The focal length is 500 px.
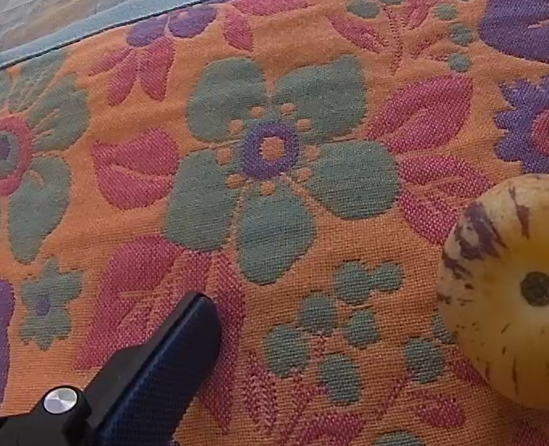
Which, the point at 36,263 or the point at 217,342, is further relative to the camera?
the point at 36,263

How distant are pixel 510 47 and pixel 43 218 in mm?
165

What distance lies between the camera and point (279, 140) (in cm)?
14.4

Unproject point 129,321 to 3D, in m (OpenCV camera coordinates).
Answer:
(-0.040, 0.026, 0.128)

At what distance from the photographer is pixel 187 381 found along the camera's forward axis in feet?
0.343

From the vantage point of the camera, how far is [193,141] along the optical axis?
15.2cm

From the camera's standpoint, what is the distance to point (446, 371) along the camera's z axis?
0.102m

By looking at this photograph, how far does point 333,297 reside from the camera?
117 millimetres

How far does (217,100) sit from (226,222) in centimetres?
4.5

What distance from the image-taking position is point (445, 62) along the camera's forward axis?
0.474 feet

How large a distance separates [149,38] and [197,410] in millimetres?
138

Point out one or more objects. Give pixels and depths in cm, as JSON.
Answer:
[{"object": "melon", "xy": [546, 292], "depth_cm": 7.1}]

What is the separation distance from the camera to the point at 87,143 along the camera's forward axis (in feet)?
0.541

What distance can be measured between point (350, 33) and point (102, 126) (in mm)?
92

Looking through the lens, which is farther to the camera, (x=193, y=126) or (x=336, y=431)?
(x=193, y=126)

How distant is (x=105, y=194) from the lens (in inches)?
5.99

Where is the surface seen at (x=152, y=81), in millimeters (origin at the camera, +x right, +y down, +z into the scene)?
(-46, -48, 170)

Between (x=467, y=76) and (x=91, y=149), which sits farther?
(x=91, y=149)
